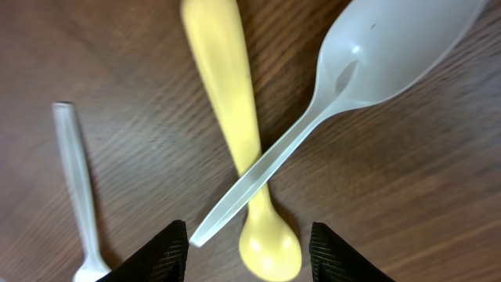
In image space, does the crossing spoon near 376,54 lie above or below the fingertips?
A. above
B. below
A. above
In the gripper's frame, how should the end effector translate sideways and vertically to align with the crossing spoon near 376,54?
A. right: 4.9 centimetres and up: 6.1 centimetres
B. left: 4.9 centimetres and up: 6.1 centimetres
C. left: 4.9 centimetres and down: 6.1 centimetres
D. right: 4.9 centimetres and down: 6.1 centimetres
A. right: 4.9 centimetres and up: 6.1 centimetres
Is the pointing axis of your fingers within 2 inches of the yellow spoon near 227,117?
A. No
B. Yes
B. Yes
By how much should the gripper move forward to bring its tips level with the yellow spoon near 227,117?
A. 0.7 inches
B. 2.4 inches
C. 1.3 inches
C. 1.3 inches
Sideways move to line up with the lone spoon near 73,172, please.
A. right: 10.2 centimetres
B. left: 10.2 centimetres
B. left: 10.2 centimetres
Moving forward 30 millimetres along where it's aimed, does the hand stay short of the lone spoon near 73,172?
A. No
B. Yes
B. Yes
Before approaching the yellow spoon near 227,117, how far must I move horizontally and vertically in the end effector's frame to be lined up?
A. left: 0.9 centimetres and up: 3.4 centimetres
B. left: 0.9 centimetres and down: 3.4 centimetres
A. left: 0.9 centimetres and up: 3.4 centimetres
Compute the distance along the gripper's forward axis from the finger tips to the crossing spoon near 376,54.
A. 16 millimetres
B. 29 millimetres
B. 29 millimetres
